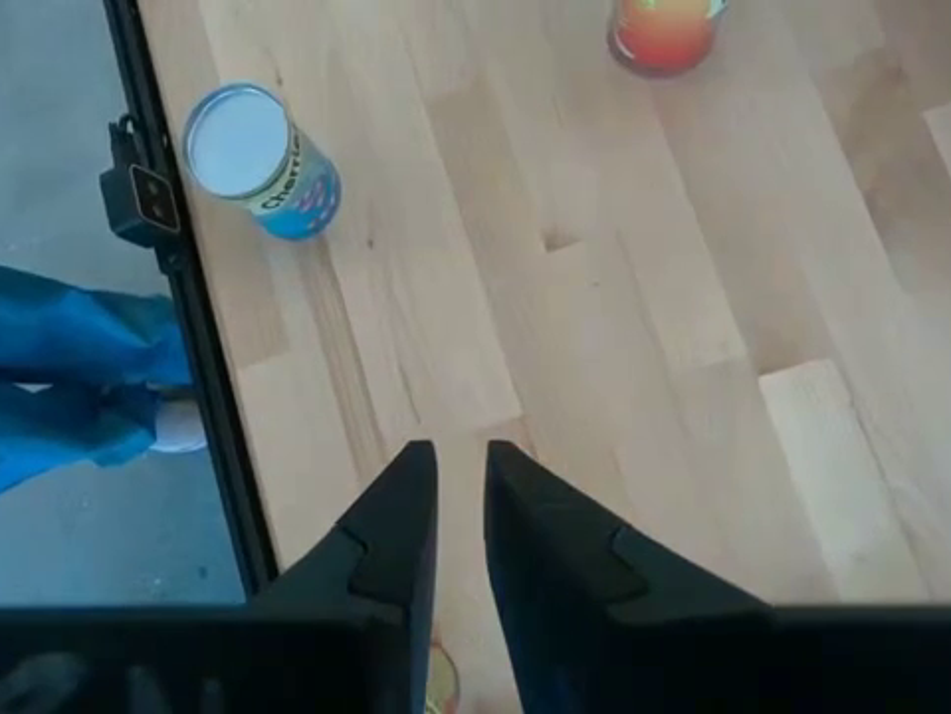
(1) Would the can at 258,165 make it through a 3.1 in-wide passage? Return a boolean.
Solution: true
